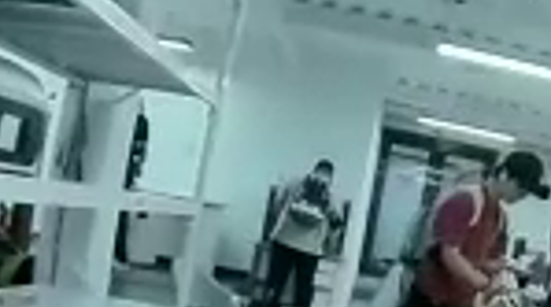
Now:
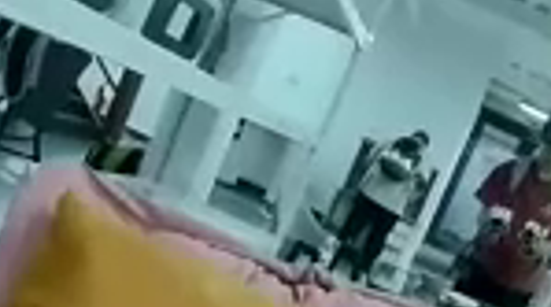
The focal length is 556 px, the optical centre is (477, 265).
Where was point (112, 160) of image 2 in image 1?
[7, 272]
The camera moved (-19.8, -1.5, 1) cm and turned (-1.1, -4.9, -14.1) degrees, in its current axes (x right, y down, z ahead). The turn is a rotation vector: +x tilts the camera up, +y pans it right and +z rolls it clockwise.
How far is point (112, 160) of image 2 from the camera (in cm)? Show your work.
Match in image 1: (7, 272)
Lens distortion: too large to triangulate
Depth by eye: about 194.1 cm
